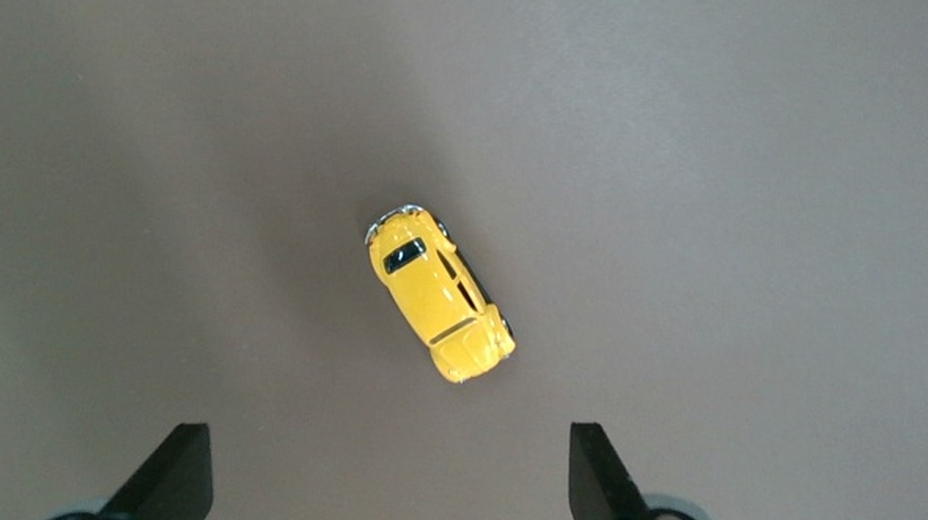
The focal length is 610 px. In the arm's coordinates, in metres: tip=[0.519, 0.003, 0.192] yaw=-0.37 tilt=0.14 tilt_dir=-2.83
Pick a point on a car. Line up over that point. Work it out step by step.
Car: at (441, 294)
Where the gripper would land: (445, 263)
Offset right in the image ≈ -0.002 m
Offset up in the image ≈ -0.016 m
Image right, in the arm's axes = (cos(yaw), sin(yaw)) = (cos(-0.37), sin(-0.37)) = (0.932, -0.362)
Image up, in the arm's axes = (-sin(yaw), cos(yaw)) = (0.362, 0.932)
Move = offset right · image right + offset up · image up = -0.002 · (0.932, -0.362) + (-0.016) · (0.362, 0.932) = (-0.008, -0.014) m
Target = tip + move = (0.519, 0.003) + (-0.008, -0.014) = (0.511, -0.011) m
Distance to move = √((-0.008)² + (-0.014)²) = 0.016 m
Lined up before the move (within 0.02 m)? 0.016 < 0.02, so yes
